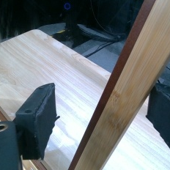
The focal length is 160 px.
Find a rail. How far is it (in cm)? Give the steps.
Pixel: (124, 85)
Edge pixels: (114, 67), (150, 89)
Size in the image = sqrt((150 - 114)^2 + (89 - 67)^2) = 42 px
Physical size ≈ 2.4 cm
Distance from the camera = focal length * physical size / size in the image = 160 * 2.4 / 42 = 9.1 cm
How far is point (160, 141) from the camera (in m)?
0.293
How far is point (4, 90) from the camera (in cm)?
22.2
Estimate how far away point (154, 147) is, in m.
0.285
